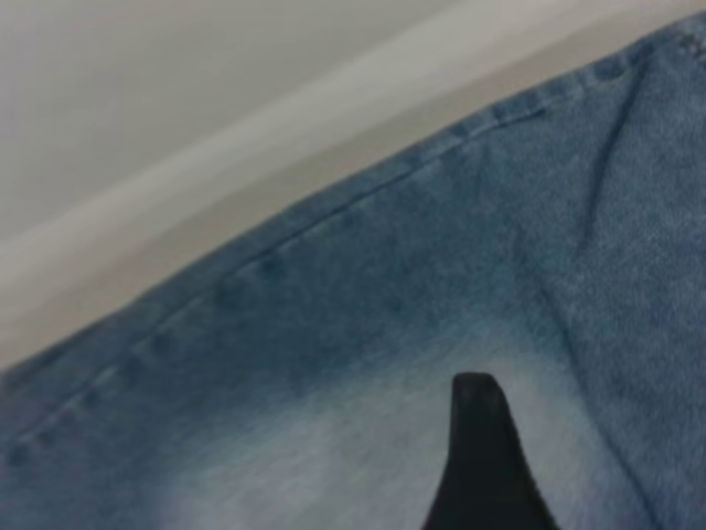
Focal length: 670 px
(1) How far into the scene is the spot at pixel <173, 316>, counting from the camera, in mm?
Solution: That's 284 mm.
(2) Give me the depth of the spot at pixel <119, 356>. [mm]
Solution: Roughly 282 mm from the viewpoint.
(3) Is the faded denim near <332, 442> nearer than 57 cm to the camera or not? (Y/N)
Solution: Y.
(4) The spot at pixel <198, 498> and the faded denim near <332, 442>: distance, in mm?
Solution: Roughly 57 mm in a straight line.
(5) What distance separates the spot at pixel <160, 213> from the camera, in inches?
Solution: Maybe 12 in.
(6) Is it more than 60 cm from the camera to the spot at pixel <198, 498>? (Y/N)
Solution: N.
